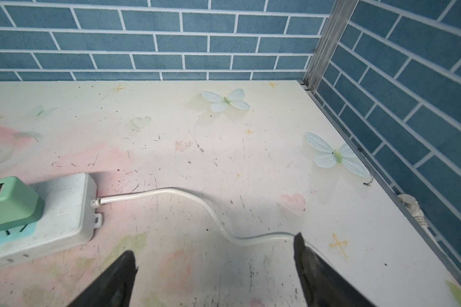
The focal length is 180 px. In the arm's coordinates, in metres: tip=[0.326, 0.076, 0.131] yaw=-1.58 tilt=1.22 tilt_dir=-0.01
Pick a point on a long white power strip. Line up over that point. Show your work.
Long white power strip: at (65, 226)
Spot straight below the gripper: (210, 295)
Error right in the image ≈ -0.153 m
Error up in the image ≈ 0.051 m
Image right, in the arm's axes = (cos(yaw), sin(yaw)) = (cos(-1.58), sin(-1.58)) = (-0.009, -1.000)
Image up, in the arm's axes = (-sin(yaw), cos(yaw)) = (1.000, -0.009)
Move = error right × image right + error up × image up = -0.153 × (-0.009, -1.000) + 0.051 × (1.000, -0.009) = (0.052, 0.153) m
Target = tip + move = (0.326, 0.076) + (0.052, 0.153) = (0.378, 0.229) m
Distance to move = √(0.052² + 0.153²) = 0.162 m
Already lined up (within 0.02 m)? 0.162 ≥ 0.02, so no
